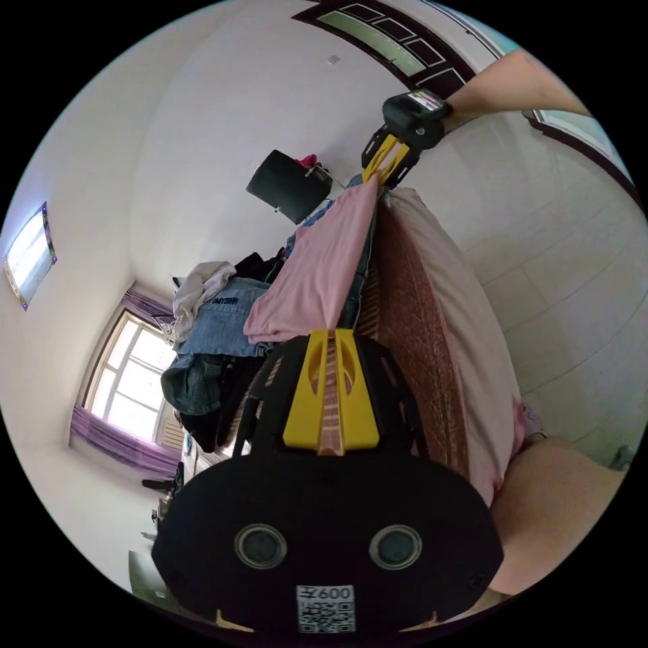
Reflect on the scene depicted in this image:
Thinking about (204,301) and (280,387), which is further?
(204,301)

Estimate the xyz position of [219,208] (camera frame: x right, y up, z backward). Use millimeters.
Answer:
(-1590, 1791, -2181)

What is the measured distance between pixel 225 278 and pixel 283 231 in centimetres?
260.0

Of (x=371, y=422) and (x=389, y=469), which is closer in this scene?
(x=389, y=469)

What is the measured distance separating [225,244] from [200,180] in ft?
3.692

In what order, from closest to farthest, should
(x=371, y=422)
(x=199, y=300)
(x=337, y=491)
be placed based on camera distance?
(x=337, y=491) < (x=371, y=422) < (x=199, y=300)

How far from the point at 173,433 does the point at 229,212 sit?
459.6 cm

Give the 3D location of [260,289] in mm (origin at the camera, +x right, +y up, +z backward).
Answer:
(-173, 106, -468)

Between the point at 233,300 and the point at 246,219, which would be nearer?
the point at 233,300

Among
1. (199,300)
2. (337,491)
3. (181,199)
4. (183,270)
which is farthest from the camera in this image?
(183,270)

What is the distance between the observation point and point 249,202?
2.174 metres

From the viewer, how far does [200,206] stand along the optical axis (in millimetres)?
2096

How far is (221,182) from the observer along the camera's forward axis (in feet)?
6.135

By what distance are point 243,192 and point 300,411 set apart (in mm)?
2940

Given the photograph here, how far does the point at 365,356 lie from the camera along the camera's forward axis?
3.97 inches

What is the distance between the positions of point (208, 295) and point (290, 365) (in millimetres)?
492

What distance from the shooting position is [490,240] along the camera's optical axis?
2.971ft

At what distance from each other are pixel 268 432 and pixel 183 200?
350.4cm

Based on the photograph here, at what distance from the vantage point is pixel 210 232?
2487 millimetres

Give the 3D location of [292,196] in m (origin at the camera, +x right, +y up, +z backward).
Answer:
(-0.323, 1.222, -1.475)

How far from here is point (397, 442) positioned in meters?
0.061

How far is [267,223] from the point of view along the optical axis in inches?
98.14

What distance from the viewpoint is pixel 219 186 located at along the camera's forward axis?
191.2 centimetres
